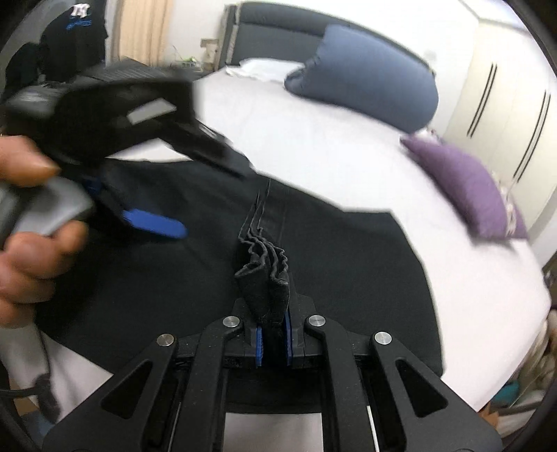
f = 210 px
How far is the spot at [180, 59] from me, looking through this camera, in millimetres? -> around 1423 millimetres
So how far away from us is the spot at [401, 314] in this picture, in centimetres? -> around 12.9 centimetres
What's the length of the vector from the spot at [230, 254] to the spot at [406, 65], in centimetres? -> around 106.5 centimetres
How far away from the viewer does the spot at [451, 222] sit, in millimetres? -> around 294 millimetres
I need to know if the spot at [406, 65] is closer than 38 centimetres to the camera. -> no
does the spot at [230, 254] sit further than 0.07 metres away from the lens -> yes
